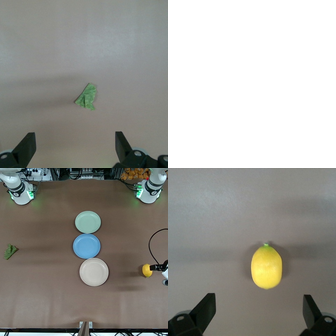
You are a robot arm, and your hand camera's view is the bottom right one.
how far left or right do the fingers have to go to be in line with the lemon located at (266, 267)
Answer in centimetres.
Right by 0.6 cm.
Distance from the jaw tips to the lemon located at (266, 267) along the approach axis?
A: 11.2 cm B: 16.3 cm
A
